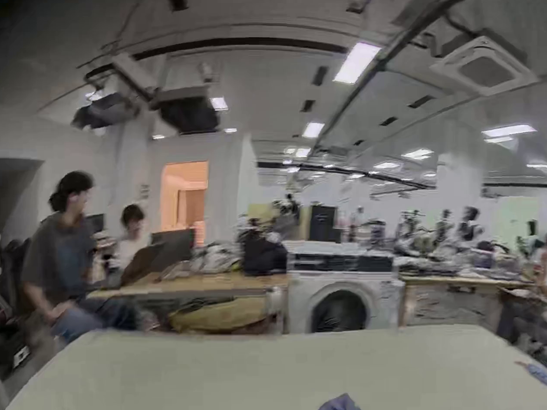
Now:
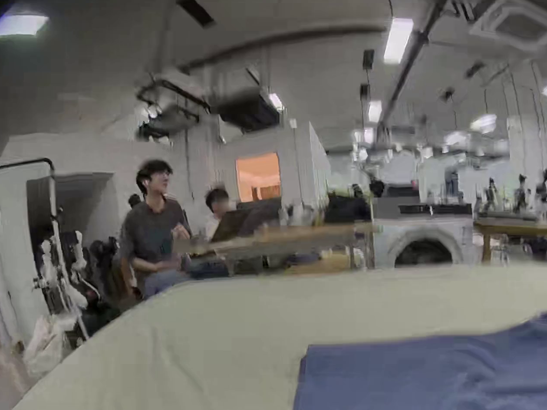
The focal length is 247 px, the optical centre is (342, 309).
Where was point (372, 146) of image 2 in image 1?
[303, 163]
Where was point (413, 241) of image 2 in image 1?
[330, 293]
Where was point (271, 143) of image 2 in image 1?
[204, 149]
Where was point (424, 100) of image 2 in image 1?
[365, 124]
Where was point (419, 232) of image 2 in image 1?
[338, 285]
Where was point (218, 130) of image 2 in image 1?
[154, 128]
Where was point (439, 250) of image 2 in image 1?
[354, 299]
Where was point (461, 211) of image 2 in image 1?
[385, 265]
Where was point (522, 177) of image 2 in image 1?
[447, 212]
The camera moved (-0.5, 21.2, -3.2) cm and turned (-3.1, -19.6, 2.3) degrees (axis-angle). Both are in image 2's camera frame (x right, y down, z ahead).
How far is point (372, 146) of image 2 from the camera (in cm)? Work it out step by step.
Match in image 1: (303, 163)
Lens distortion: too large to triangulate
Depth by eye ≈ 694.6 cm
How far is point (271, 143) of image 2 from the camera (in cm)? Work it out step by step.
Match in image 1: (204, 149)
Lens distortion: too large to triangulate
Depth by eye ≈ 504.6 cm
